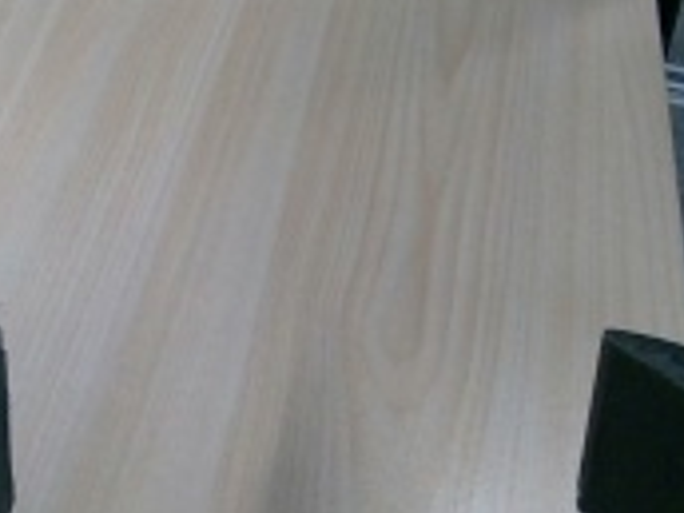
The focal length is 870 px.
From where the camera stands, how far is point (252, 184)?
0.234 m

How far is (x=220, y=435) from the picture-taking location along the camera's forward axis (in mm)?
185

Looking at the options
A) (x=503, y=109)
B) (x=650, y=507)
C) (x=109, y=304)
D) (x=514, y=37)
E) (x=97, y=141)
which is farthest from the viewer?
(x=514, y=37)

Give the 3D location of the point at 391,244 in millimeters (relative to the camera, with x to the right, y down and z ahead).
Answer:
(12, -3, 228)

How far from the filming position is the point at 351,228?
22.9 centimetres

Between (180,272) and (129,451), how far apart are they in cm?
5.0

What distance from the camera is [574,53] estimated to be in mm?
291

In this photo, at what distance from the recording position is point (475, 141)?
0.258 meters

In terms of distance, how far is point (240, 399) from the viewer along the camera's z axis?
0.191m

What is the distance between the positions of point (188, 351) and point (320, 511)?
0.157 ft

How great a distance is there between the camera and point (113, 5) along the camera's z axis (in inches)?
10.77

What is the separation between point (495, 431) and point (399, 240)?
0.057 meters

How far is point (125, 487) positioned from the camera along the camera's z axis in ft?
0.568

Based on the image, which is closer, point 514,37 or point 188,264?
point 188,264

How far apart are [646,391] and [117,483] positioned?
118 mm

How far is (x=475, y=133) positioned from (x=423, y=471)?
11.1cm

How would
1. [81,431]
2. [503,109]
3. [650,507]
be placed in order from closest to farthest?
[650,507], [81,431], [503,109]

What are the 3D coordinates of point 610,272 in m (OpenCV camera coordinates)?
(0.068, 0.005, 0.234)

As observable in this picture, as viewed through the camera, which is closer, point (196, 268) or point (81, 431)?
point (81, 431)

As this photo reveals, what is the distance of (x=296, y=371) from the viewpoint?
0.198 meters

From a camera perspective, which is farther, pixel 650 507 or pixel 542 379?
pixel 542 379

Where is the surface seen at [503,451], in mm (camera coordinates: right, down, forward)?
(35, 43, 194)

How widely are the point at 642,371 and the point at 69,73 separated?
0.205 metres
